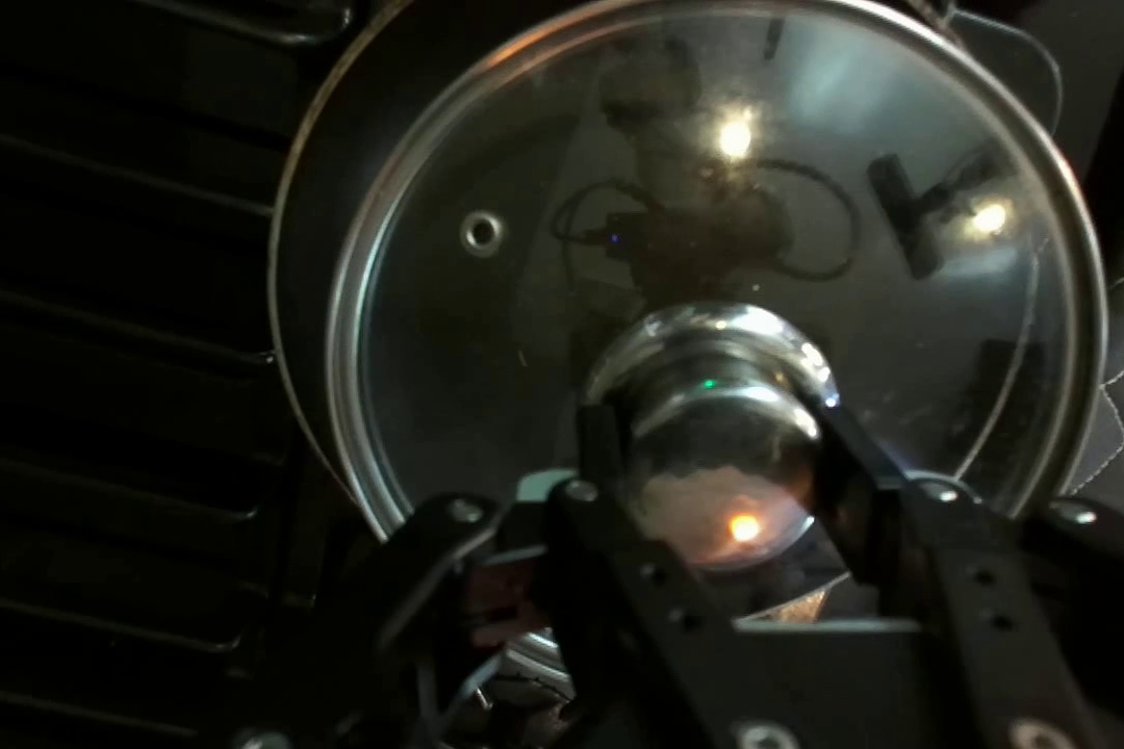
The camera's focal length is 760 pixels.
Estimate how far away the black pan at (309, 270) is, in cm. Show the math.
Actual size ~ 19.8 cm
Edges: (268, 273), (1098, 244)
Size in the image = sqrt((1098 - 268)**2 + (273 - 244)**2) = 831 px
Distance from the camera = focal length * actual size / size in the image = 760 * 19.8 / 831 = 18.1 cm
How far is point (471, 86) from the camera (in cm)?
16.1
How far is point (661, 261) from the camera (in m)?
0.175
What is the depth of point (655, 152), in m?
0.166
